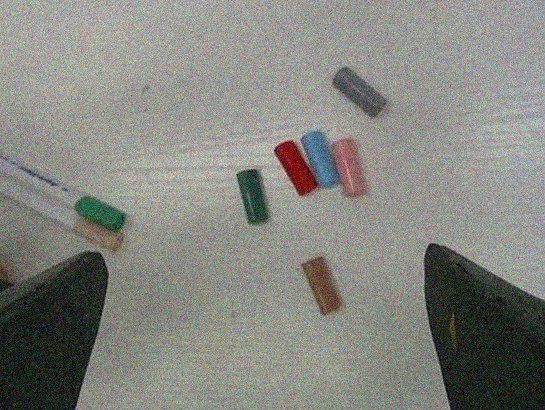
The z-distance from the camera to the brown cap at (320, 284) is 30 cm.
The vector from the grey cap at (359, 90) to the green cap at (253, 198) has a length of 8 cm.
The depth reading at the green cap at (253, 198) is 31 cm.
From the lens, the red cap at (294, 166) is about 31 cm away.
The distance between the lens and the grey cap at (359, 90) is 30 cm.
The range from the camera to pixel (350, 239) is 30 cm.
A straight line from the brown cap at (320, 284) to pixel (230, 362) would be 7 cm long.
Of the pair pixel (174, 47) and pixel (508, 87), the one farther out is pixel (174, 47).
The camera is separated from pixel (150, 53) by 34 cm.
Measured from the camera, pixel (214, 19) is 33 cm away.
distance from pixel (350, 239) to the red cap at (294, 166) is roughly 5 cm
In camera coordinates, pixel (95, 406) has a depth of 35 cm.
